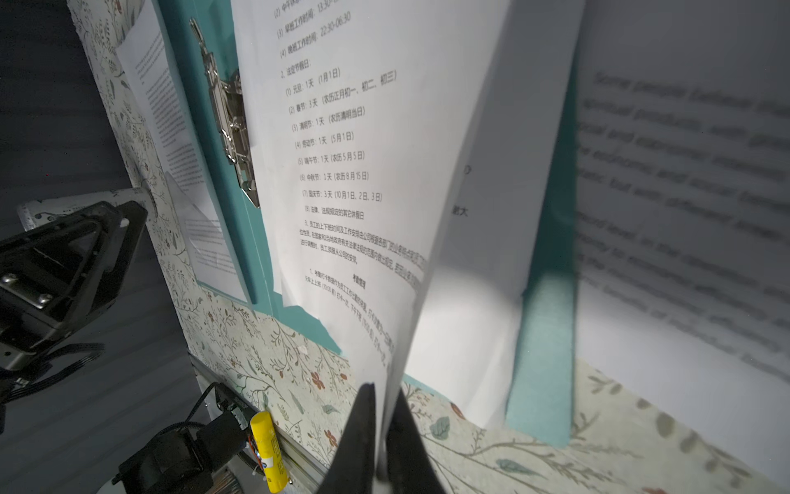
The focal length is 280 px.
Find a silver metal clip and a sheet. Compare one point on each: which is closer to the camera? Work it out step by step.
Silver metal clip: at (223, 89), depth ~ 19.5 cm
Sheet: at (154, 85), depth ~ 32.7 cm
Compare the depths: 19.5 < 32.7
Closer to the camera: silver metal clip
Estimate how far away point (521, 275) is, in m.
0.111
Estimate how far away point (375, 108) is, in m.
0.121
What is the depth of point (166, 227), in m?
0.474
